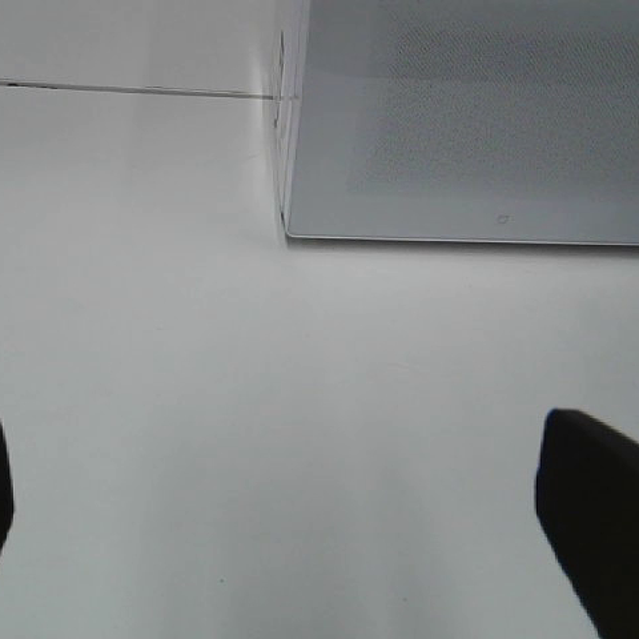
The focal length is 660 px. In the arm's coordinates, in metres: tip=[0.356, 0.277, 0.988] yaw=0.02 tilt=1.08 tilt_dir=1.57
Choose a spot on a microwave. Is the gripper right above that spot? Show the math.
Microwave: at (494, 120)
Where the gripper would land: below the image
Error right in the image ≈ 0.163 m
Error up in the image ≈ 0.336 m
Image right, in the arm's axes = (cos(yaw), sin(yaw)) = (cos(0.02), sin(0.02)) = (1.000, 0.020)
Image up, in the arm's axes = (-sin(yaw), cos(yaw)) = (-0.020, 1.000)
Move = error right × image right + error up × image up = 0.163 × (1.000, 0.020) + 0.336 × (-0.020, 1.000) = (0.156, 0.339) m
Goal = tip + move = (0.356, 0.277) + (0.156, 0.339) = (0.512, 0.616) m
Distance to move = √(0.156² + 0.339²) = 0.373 m
Lined up (within 0.02 m)? 0.373 ≥ 0.02, so no
